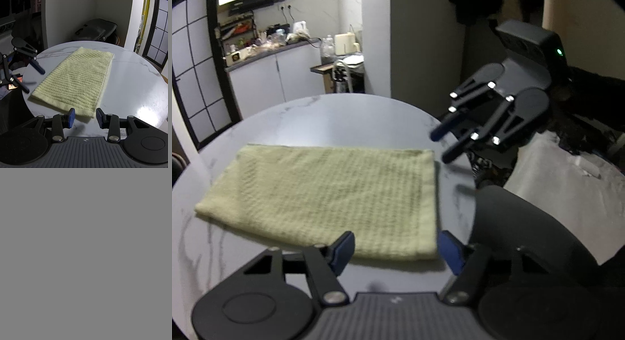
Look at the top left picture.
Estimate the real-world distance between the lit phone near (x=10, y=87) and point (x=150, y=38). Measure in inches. They're about 109.9 inches apart.
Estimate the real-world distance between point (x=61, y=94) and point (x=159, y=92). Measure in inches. They're about 12.4 inches apart.
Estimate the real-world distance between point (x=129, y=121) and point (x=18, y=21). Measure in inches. They're about 91.9 inches apart.
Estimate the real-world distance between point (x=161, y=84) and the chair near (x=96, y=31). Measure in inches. They're about 29.1 inches apart.
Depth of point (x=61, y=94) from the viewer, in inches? Around 8.7 inches.
